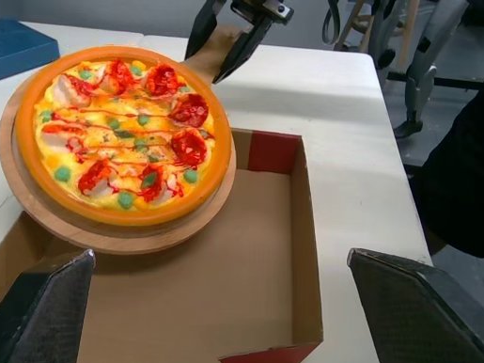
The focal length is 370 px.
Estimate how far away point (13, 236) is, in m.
0.269
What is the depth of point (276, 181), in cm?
36.5
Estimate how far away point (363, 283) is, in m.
0.095
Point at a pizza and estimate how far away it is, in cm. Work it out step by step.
Pixel: (125, 134)
Edge pixels: (35, 148), (226, 130)
Apparent span = √((226 - 35)² + (148 - 130)²) = 192 px
True span ≈ 14.7 cm
Depth = focal length × true span / apparent span = 370 × 14.7 / 192 = 28.3 cm
